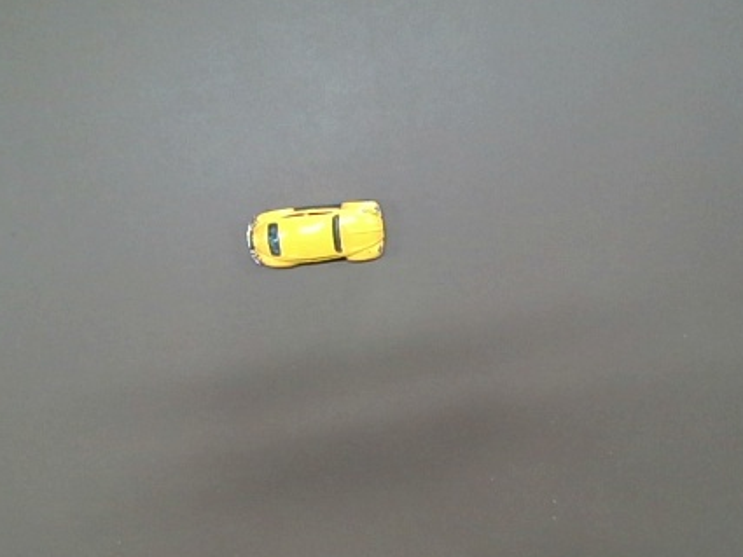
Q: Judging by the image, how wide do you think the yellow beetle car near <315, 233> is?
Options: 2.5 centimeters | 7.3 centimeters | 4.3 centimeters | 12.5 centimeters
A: 4.3 centimeters
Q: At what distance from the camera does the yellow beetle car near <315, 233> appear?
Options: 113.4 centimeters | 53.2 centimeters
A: 53.2 centimeters
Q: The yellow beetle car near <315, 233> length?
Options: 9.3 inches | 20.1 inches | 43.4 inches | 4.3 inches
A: 4.3 inches
